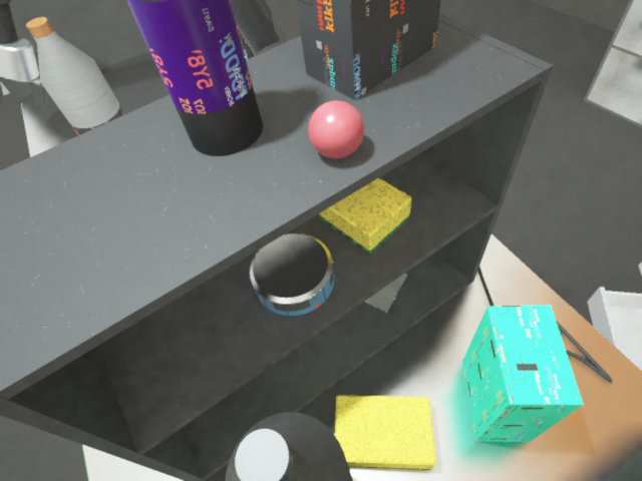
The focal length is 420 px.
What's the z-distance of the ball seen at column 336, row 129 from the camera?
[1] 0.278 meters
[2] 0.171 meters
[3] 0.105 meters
1
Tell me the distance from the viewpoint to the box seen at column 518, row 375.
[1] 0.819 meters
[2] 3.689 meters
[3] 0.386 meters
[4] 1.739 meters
3
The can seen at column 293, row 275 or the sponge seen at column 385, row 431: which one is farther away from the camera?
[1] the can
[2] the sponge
2
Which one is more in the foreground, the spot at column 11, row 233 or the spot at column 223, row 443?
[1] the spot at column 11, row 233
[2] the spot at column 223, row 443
1
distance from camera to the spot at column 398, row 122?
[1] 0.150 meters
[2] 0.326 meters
2
